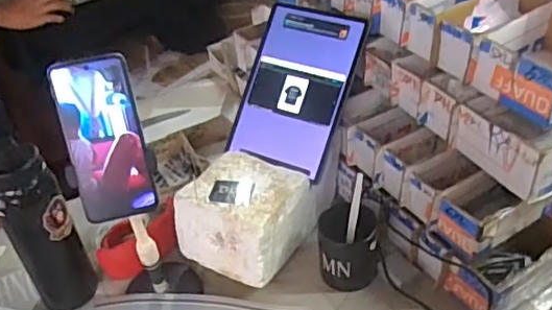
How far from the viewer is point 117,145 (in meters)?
0.628

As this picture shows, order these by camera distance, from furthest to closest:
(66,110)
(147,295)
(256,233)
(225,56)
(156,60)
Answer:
(156,60), (225,56), (147,295), (256,233), (66,110)

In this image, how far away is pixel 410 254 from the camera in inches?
32.91

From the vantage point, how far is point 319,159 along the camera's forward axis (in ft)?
2.816

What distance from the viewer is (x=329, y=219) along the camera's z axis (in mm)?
824

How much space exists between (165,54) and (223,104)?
334mm

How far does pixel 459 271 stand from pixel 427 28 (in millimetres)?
326

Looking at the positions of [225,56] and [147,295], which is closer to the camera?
[147,295]

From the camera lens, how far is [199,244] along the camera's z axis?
32.83 inches

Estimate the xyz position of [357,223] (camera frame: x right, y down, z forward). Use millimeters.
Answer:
(115, 97, 830)

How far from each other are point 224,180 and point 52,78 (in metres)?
0.303

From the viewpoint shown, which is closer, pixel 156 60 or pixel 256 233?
pixel 256 233

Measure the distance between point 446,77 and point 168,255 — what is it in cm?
46.9

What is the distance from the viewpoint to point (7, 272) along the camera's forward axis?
3.153 feet

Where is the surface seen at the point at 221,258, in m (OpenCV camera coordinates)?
(-0.074, 0.142, 0.818)

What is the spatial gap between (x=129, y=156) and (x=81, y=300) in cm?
33.4

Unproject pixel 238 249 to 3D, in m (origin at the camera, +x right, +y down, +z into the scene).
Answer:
(-0.050, 0.126, 0.790)

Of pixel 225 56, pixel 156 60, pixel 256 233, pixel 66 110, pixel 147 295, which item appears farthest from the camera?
pixel 156 60

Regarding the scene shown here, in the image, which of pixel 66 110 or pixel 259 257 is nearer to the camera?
pixel 66 110

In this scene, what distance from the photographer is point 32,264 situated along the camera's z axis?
0.802 m

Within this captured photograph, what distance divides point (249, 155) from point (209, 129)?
0.219 metres

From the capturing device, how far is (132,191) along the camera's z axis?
637 mm

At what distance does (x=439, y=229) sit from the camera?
2.527 feet
